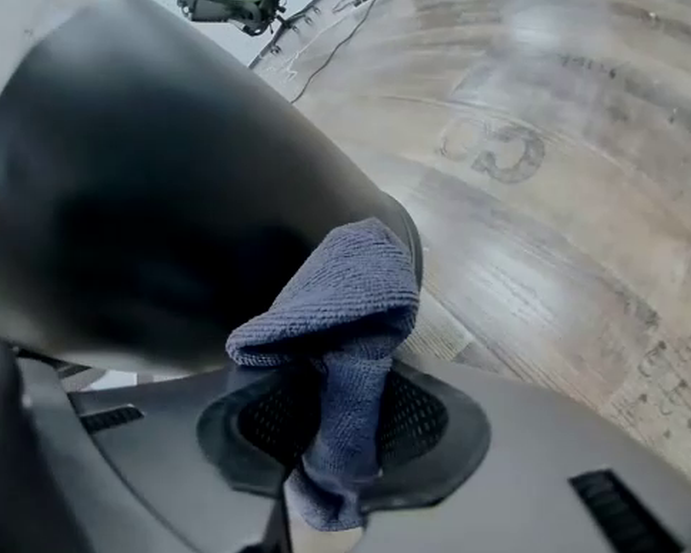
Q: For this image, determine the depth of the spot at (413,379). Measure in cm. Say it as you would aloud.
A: Eight centimetres
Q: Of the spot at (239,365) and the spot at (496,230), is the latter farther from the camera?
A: Yes
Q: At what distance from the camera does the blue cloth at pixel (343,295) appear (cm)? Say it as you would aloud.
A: Seven centimetres
